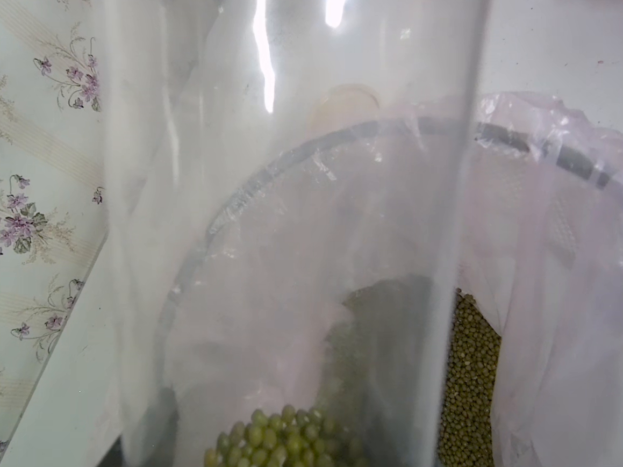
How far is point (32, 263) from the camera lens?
500 mm

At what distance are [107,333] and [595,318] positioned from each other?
1.790 ft

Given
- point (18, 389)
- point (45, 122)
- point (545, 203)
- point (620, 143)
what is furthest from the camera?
point (18, 389)

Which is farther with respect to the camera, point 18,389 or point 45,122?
point 18,389

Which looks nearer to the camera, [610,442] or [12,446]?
[610,442]

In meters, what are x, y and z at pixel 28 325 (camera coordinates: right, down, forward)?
(-0.427, 0.129, 0.511)

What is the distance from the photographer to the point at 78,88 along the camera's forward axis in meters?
0.51

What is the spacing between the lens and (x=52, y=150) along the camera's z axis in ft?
1.63

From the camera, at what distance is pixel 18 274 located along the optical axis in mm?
486

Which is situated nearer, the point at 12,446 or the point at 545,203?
the point at 545,203

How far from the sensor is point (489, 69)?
46.9 cm

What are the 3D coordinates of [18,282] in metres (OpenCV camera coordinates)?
(-0.428, 0.067, 0.488)

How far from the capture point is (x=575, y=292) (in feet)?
0.55

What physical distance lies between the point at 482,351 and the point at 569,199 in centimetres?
22.7

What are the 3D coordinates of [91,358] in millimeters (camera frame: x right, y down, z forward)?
(-316, 167, 502)

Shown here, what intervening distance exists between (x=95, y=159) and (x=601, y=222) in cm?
63.0

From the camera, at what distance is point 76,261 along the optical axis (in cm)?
56.1

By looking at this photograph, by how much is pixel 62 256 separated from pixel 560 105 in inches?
24.94

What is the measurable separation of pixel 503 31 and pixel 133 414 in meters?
0.65

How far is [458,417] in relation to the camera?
0.35m

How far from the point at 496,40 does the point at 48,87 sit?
62.1cm

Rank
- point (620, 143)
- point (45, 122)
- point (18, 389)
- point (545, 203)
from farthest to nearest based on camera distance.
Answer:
1. point (18, 389)
2. point (45, 122)
3. point (545, 203)
4. point (620, 143)

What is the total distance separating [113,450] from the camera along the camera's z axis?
0.07 metres
